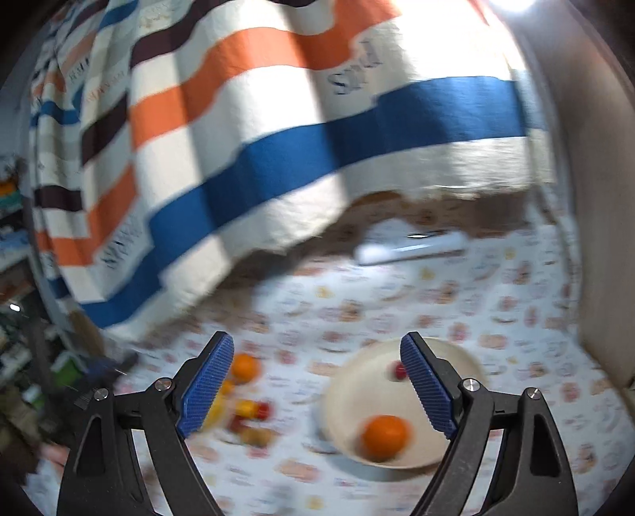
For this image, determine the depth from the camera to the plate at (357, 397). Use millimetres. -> 272 millimetres.
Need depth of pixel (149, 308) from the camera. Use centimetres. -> 32.2 centimetres.
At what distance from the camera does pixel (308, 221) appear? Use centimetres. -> 24.1 centimetres.
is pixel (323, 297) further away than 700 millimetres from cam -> Nope.
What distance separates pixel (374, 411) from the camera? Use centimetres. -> 24.6 centimetres.
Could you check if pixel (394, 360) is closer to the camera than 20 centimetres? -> Nope.
